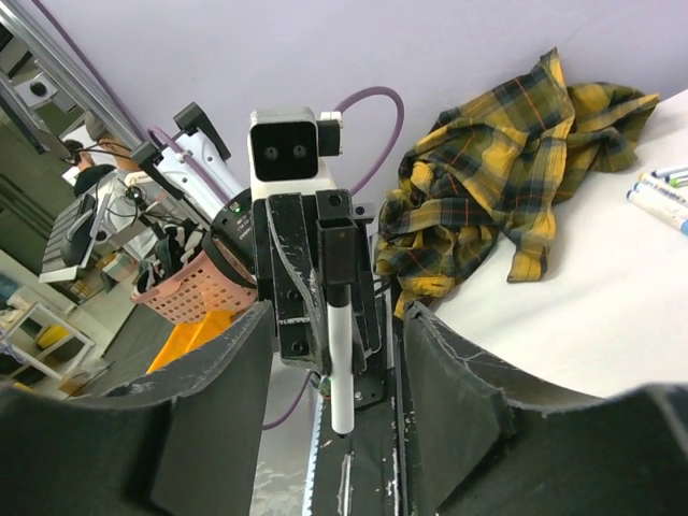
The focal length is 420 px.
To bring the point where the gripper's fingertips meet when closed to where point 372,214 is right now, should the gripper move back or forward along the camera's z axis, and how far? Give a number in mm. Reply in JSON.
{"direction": "forward", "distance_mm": 121}

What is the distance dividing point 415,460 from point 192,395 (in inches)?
17.45

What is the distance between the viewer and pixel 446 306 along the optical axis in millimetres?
593

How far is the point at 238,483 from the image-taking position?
3.61 inches

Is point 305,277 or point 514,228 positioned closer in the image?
point 305,277

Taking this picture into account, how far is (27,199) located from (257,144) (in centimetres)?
529.2

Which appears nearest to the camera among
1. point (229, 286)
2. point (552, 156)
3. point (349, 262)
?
point (349, 262)

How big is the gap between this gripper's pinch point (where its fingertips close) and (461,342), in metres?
0.06

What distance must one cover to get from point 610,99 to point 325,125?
0.57 metres

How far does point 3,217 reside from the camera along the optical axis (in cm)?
429.3

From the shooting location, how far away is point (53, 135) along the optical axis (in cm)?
71.3

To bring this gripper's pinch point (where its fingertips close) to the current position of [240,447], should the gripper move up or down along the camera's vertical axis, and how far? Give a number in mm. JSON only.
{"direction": "down", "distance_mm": 25}

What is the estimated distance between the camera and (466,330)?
1.775 ft

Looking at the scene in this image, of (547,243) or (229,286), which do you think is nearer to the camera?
(547,243)

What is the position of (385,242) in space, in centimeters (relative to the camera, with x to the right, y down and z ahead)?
(7.1, -2.9, 72.3)

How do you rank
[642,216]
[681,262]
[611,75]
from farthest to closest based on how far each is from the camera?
[611,75] > [642,216] > [681,262]

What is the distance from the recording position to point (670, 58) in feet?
2.09

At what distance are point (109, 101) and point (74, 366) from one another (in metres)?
4.29

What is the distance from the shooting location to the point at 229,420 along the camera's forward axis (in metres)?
0.08

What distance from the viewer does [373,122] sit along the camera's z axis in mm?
737

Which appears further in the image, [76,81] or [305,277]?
[76,81]

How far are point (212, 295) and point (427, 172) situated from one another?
54.9 cm

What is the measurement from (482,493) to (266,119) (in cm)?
22.9

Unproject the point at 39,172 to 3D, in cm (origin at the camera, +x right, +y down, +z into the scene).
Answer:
(-321.9, -91.8, 438.8)

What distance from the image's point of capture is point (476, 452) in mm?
68

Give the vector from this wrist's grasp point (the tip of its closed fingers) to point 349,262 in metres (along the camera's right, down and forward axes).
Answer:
(0.004, -0.016, 0.001)

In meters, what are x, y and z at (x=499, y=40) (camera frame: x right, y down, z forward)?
(0.240, -0.339, 0.643)
